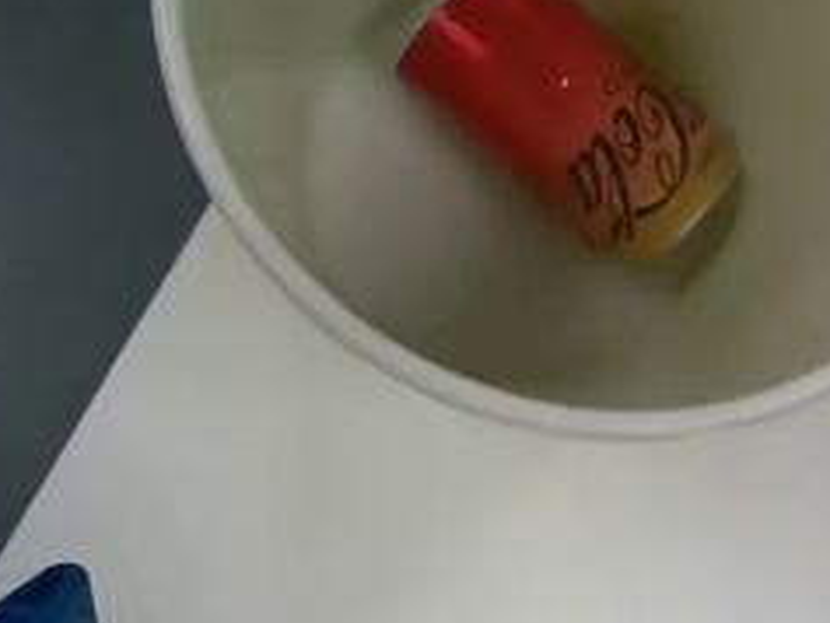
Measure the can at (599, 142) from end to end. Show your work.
Actual size ≈ 11.8 cm
Endpoints: (444, 0), (695, 229)
Size in pixels = √((695 - 444)² + (229 - 0)²) = 340 px
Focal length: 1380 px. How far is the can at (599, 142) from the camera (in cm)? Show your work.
Depth = focal length × actual size / size in pixels = 1380 × 11.8 / 340 = 47.9 cm
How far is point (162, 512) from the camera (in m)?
0.496
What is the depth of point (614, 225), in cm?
47.8
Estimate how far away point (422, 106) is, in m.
0.532
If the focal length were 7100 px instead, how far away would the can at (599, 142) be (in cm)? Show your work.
Depth = focal length × actual size / size in pixels = 7100 × 11.8 / 340 = 246.4 cm
